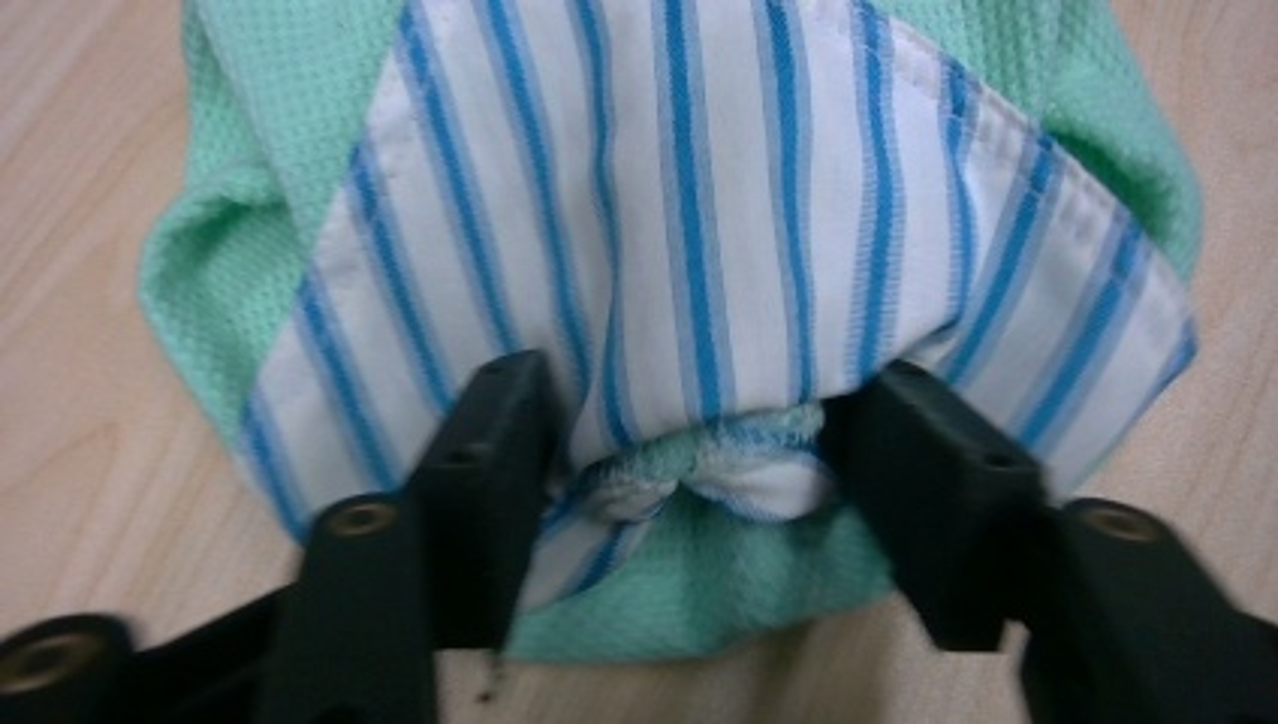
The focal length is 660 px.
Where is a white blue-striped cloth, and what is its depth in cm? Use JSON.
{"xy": [703, 194], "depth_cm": 8.6}
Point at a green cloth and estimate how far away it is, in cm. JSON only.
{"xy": [724, 577], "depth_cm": 9.1}
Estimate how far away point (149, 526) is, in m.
0.115
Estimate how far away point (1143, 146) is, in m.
0.095
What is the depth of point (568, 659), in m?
0.094
